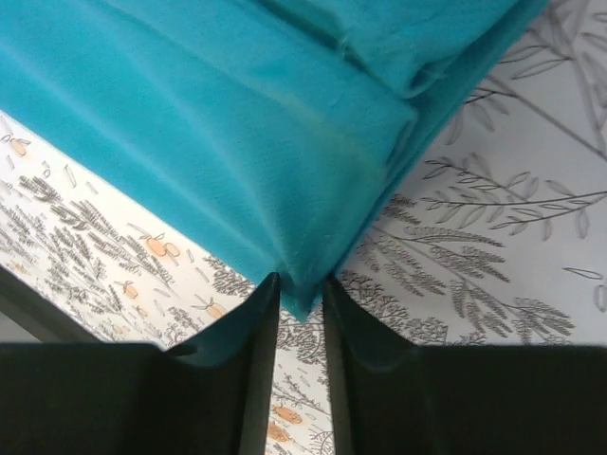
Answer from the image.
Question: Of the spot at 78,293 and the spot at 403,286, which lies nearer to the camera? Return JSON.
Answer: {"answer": "spot at 403,286"}

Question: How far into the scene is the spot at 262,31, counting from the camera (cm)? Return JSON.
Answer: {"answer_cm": 10.2}

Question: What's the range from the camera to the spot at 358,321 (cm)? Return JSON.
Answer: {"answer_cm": 9.6}

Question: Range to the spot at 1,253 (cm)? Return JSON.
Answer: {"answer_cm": 29.3}

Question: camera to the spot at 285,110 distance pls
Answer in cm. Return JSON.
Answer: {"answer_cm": 11.2}

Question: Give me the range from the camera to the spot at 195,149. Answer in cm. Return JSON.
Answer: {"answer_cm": 13.9}

